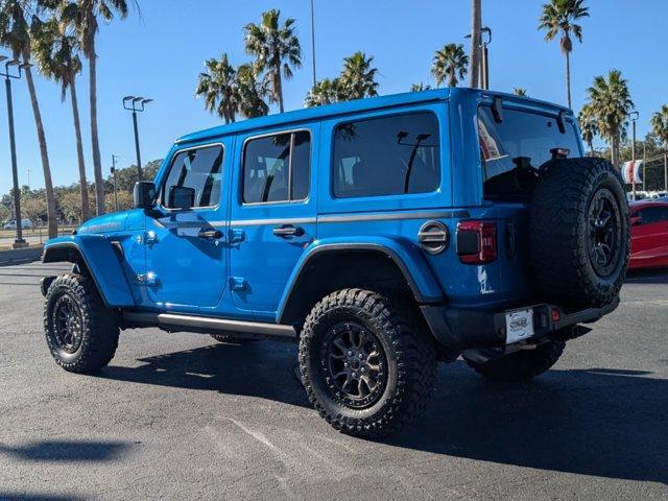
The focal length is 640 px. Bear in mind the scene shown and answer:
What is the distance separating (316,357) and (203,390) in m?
1.57

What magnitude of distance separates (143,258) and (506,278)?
3.21m

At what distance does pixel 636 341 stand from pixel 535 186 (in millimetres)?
3550

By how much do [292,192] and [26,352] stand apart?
171 inches

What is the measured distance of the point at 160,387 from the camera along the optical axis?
5.52 m

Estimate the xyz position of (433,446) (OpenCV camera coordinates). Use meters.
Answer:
(0.62, 1.21, 3.93)

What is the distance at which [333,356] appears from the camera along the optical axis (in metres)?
4.19

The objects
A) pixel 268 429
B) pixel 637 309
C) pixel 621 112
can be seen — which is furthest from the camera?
pixel 621 112

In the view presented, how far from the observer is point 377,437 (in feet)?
13.1

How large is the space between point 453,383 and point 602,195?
6.97ft

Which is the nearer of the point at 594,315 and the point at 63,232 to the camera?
the point at 594,315

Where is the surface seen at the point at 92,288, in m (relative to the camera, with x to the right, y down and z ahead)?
(-2.26, 0.36, 5.94)

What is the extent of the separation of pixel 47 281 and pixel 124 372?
131 centimetres

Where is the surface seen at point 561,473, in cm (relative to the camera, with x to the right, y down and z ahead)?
(123, 121, 345)

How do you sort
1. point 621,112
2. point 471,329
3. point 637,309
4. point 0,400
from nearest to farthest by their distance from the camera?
point 471,329, point 0,400, point 637,309, point 621,112

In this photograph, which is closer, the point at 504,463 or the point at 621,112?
the point at 504,463

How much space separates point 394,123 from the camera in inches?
160

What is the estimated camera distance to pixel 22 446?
414cm

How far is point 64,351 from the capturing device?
6.13m

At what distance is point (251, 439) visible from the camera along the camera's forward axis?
4.13 m

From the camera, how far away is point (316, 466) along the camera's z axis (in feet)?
12.0

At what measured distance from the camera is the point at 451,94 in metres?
3.76

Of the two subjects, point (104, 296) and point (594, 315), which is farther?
point (104, 296)
